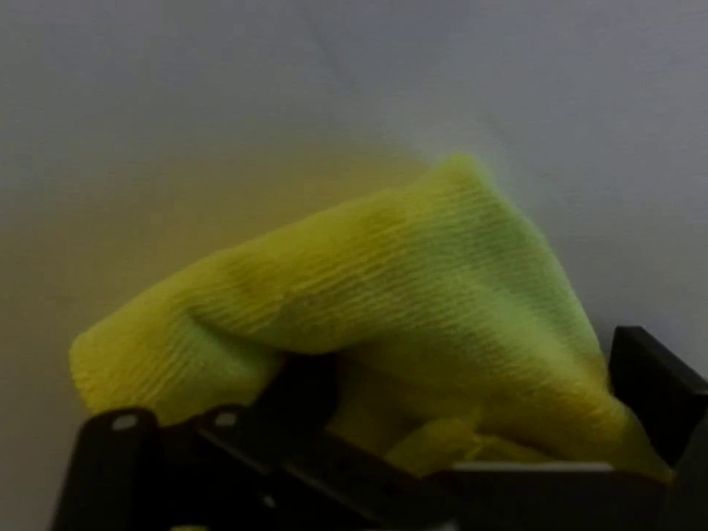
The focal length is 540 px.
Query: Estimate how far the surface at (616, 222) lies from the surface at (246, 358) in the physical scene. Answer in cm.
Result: 10.5 cm
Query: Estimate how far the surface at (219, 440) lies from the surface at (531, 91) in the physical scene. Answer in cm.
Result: 11.2 cm
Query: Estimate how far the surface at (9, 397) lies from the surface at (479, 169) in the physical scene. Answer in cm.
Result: 15.4 cm
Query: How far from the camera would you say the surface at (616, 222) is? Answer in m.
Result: 0.148 m
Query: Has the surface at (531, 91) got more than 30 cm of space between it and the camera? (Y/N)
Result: N
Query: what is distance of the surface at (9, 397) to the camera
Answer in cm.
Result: 16.7 cm
